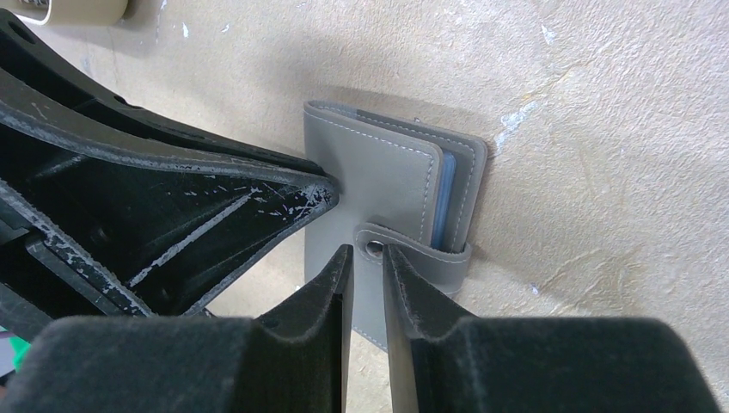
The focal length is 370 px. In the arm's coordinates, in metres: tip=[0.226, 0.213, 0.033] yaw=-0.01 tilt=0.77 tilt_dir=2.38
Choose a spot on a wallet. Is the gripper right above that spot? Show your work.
Wallet: at (403, 165)
Spot straight below the gripper: (375, 245)
Offset right in the picture ≈ 0.011 m
Offset up in the picture ≈ 0.035 m
Picture right, in the arm's axes = (cos(yaw), sin(yaw)) = (cos(-0.01), sin(-0.01)) = (1.000, -0.010)
Picture up, in the arm's axes = (-sin(yaw), cos(yaw)) = (0.010, 1.000)
Move = offset right · picture right + offset up · picture up = 0.011 · (1.000, -0.010) + 0.035 · (0.010, 1.000) = (0.011, 0.035) m
Target = tip + move = (0.226, 0.213) + (0.011, 0.035) = (0.237, 0.248) m
Distance to move = √(0.011² + 0.035²) = 0.037 m
Lined up (within 0.02 m)? 0.037 ≥ 0.02, so no
